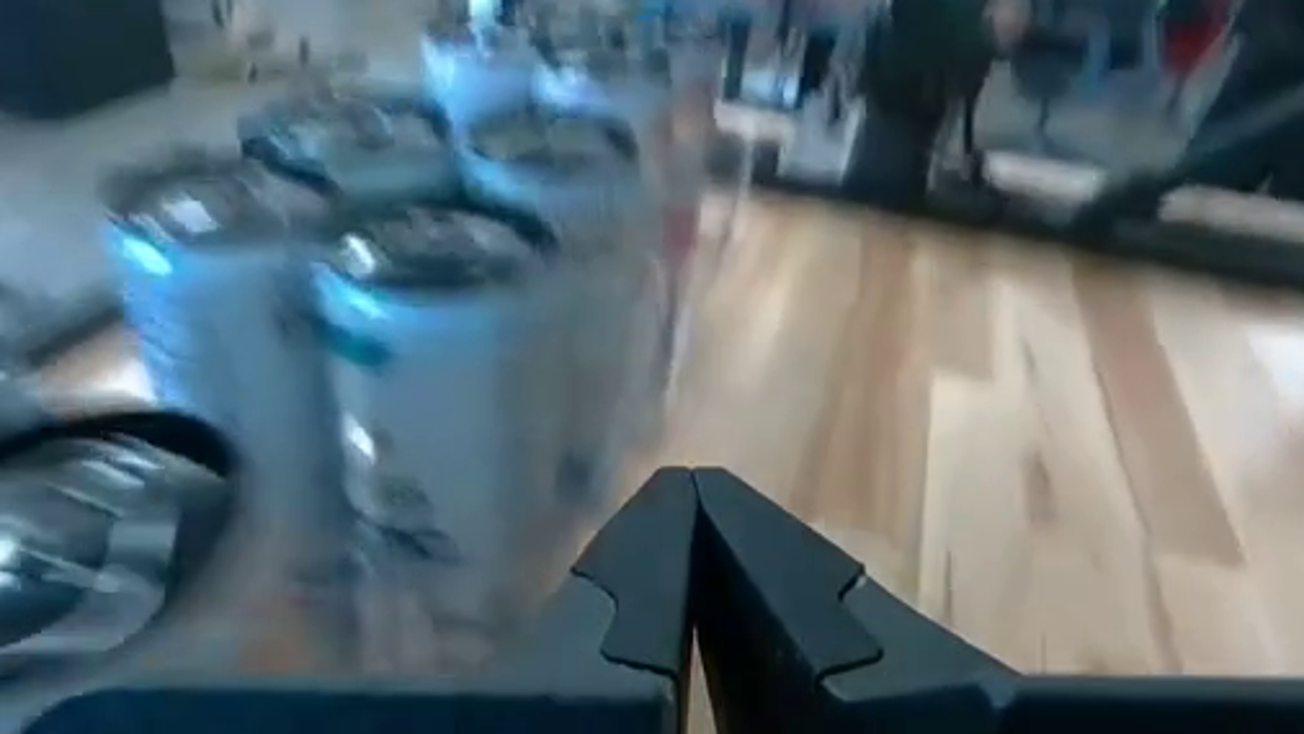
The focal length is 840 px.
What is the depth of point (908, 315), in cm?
50.1
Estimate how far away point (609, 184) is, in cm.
25.2
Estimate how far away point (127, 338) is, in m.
0.42
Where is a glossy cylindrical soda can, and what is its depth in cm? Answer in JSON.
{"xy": [444, 300], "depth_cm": 18.5}
